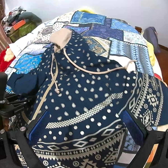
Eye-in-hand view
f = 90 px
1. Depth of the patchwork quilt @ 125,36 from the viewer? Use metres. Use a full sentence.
In this image, the depth of the patchwork quilt @ 125,36 is roughly 0.360 metres.
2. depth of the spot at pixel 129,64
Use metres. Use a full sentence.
Along the camera's viewing axis, the spot at pixel 129,64 is 0.238 metres out.
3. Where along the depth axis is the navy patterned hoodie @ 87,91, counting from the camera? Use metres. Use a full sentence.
The camera sees the navy patterned hoodie @ 87,91 at a depth of 0.231 metres.
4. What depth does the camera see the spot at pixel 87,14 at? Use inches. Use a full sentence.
The range from the camera to the spot at pixel 87,14 is 20.8 inches.
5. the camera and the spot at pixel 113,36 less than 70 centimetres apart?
yes
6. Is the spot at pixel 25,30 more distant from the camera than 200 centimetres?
no
